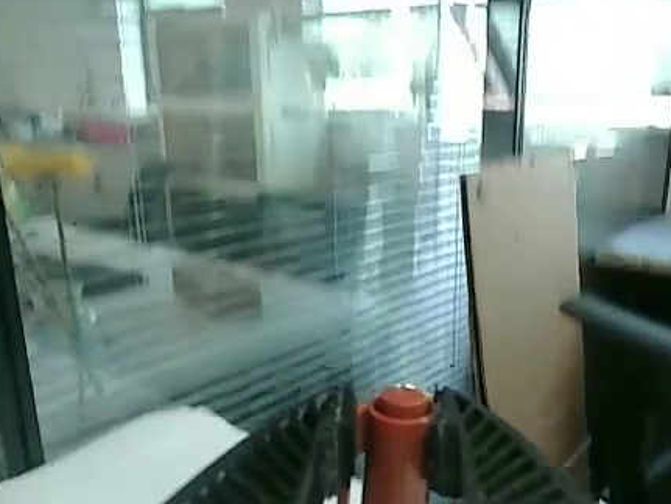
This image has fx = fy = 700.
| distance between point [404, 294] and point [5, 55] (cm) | 70.5 |
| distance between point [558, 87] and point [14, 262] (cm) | 115.3 |
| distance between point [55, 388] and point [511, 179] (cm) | 81.9 |
